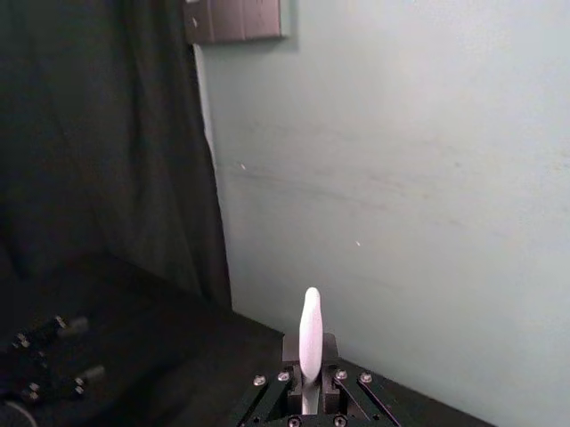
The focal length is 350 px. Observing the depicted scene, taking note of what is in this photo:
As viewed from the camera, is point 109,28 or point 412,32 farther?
point 109,28

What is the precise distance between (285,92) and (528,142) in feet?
1.551

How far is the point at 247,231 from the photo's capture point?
0.997m

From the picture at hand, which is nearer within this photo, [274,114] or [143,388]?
[143,388]

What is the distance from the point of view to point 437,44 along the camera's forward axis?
586 millimetres

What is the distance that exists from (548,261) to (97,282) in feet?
2.923

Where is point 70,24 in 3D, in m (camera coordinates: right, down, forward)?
(-0.431, -0.384, 0.701)

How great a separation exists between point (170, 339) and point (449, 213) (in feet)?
1.849

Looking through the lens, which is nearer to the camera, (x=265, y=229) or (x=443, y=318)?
(x=443, y=318)

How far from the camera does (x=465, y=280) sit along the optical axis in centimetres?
70.6

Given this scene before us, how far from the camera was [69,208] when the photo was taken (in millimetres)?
817

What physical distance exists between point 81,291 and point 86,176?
26.8 cm

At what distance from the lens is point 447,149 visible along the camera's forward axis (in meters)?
0.638

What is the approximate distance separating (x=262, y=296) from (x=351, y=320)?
28.8 cm

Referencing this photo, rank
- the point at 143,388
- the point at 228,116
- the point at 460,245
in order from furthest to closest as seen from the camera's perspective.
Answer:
the point at 228,116 > the point at 460,245 > the point at 143,388

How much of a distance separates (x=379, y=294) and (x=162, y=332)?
0.492 meters

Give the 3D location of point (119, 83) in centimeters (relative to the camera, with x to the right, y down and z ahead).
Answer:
(-37.1, -29.7, 78.6)

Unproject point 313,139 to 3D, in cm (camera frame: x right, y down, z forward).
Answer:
(6.4, -16.7, 78.0)

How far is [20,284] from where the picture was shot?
77.0 cm

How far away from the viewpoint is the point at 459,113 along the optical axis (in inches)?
23.83

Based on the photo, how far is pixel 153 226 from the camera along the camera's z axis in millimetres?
952

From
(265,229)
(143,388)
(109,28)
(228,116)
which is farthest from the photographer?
(265,229)

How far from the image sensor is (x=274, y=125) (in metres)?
0.823
